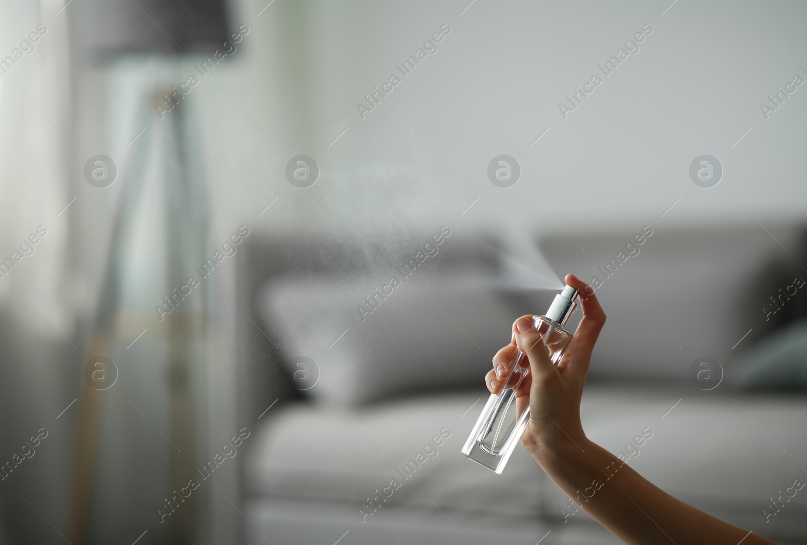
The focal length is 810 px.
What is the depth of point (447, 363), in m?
1.52
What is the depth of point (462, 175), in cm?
150.8
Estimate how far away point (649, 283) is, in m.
1.46
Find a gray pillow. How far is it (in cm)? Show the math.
Pixel: (384, 335)
Edge pixels: (270, 329), (508, 337)
Size in pixels = sqrt((508 - 270)^2 + (337 - 329)^2) = 238 px
Real size: about 45.0 cm
Depth = focal length * real size / size in pixels = 810 * 45.0 / 238 = 153.2 cm
